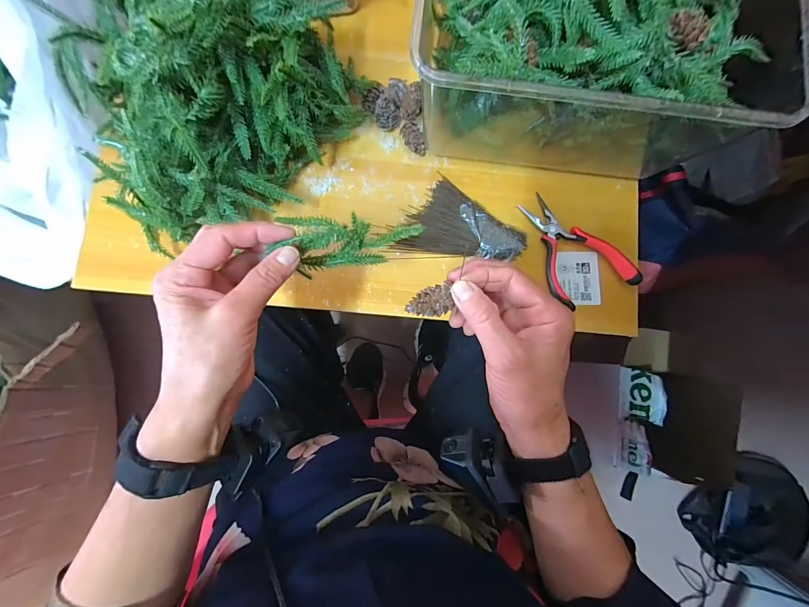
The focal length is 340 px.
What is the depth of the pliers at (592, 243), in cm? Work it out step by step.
Opposite edges: (518, 206), (630, 286)
Actual size across the line of sight ≈ 14.9 cm
Apparent size = √((630 − 518)² + (286 − 206)²) = 138 px
Depth = focal length × actual size ÷ apparent size = 340 × 14.9 ÷ 138 = 36.7 cm
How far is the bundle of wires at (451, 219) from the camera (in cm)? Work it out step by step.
Opposite edges: (431, 188), (522, 252)
Actual size across the line of sight ≈ 12.0 cm
Apparent size = √((522 − 431)² + (252 − 188)²) = 111 px
Depth = focal length × actual size ÷ apparent size = 340 × 12.0 ÷ 111 = 36.8 cm
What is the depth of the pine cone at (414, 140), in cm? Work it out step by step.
Opposite edges: (406, 120), (420, 156)
Actual size across the line of sight ≈ 4.2 cm
Apparent size = √((420 − 406)² + (156 − 120)²) = 39 px
Depth = focal length × actual size ÷ apparent size = 340 × 4.2 ÷ 39 = 36.6 cm
